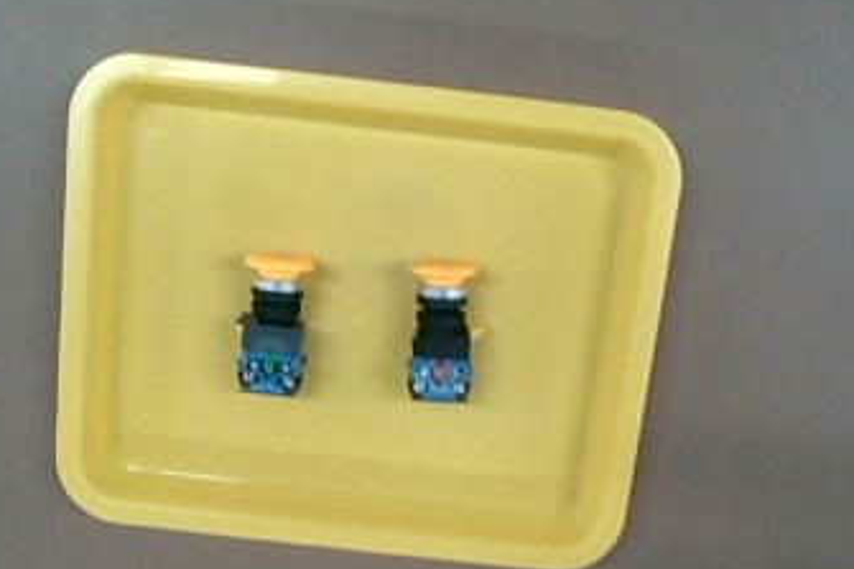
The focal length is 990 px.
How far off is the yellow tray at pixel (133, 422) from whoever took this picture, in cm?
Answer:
roughly 59.4 centimeters
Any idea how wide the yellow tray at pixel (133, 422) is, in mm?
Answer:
roughly 335 millimeters
